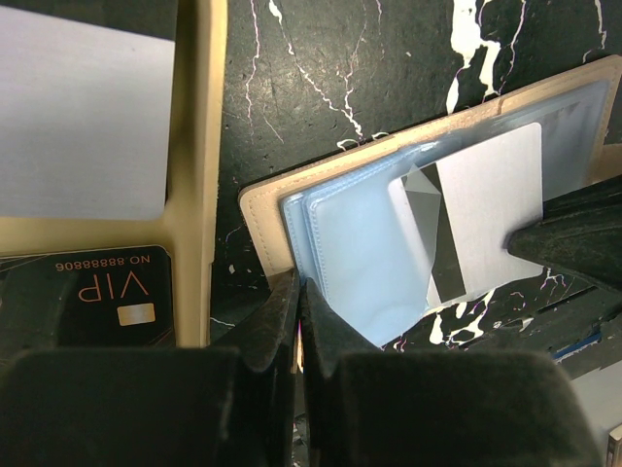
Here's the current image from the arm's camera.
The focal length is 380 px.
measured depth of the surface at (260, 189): 122 mm
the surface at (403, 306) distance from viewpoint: 174 mm
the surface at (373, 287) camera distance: 157 mm
